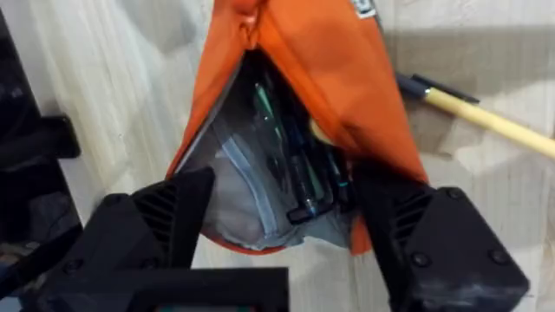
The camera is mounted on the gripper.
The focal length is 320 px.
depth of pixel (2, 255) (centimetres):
195.0
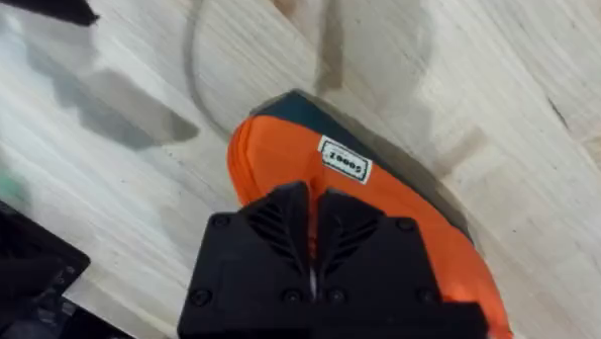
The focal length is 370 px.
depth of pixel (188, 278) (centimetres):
35.9
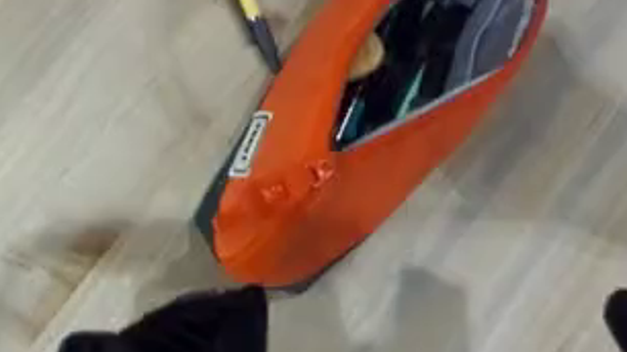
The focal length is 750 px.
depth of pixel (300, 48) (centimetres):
39.2
